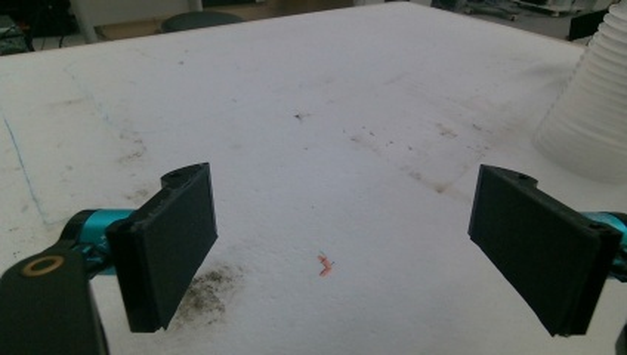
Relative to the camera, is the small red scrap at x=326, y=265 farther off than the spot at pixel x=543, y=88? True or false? false
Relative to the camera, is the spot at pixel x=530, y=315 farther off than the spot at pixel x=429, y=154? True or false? false
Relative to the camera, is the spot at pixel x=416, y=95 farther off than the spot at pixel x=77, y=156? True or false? true
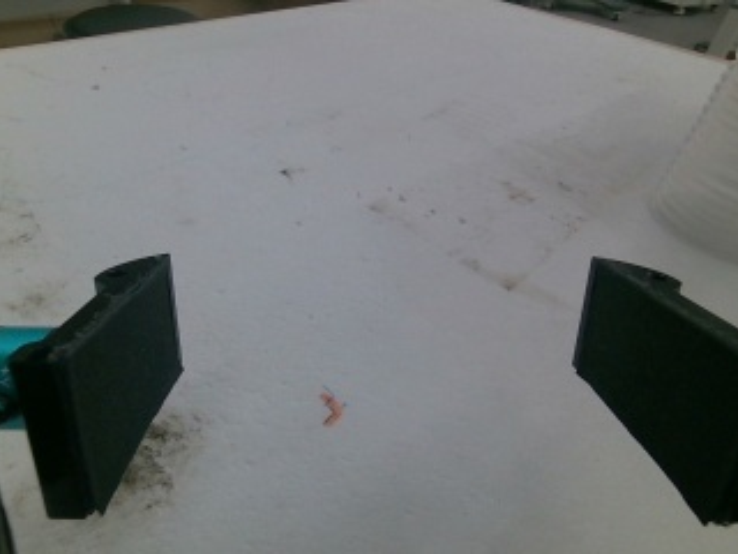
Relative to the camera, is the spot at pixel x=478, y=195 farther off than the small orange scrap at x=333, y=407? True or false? true
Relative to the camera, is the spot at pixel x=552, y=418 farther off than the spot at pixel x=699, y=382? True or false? true
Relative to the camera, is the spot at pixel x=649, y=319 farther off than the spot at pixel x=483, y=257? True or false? false
